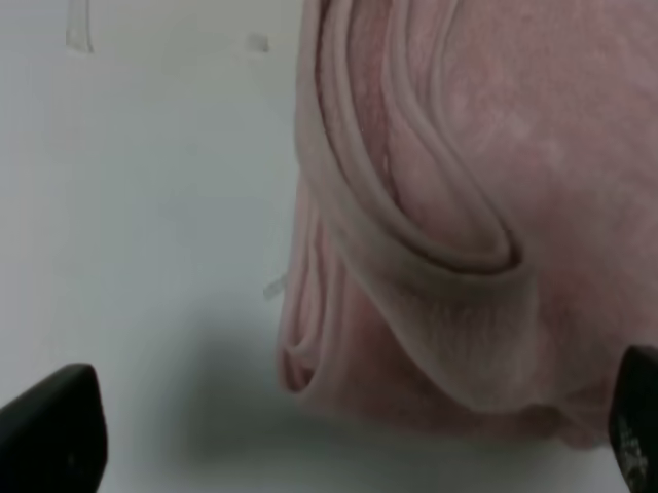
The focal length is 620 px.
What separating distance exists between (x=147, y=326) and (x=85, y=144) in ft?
0.205

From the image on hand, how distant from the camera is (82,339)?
0.657 feet

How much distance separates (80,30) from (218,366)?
120mm

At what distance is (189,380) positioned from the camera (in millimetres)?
213

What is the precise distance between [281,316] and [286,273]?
0.016 m

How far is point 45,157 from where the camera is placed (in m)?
0.199

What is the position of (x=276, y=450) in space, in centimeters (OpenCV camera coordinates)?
(-1.8, 7.4, 22.3)

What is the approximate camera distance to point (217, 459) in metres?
0.215

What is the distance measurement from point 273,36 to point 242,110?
3.0cm

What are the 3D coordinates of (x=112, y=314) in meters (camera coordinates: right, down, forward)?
(-0.070, 0.023, 0.204)

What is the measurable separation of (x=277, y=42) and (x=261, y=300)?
0.307ft

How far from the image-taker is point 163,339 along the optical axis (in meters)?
0.210

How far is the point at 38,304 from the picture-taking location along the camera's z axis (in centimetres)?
19.6

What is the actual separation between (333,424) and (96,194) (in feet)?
0.380

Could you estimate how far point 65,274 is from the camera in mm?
199

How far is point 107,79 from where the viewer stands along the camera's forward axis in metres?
0.206

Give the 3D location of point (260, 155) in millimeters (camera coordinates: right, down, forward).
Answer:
(-24, -31, 224)

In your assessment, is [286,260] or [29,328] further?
[286,260]

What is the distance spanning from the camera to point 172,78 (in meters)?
0.214
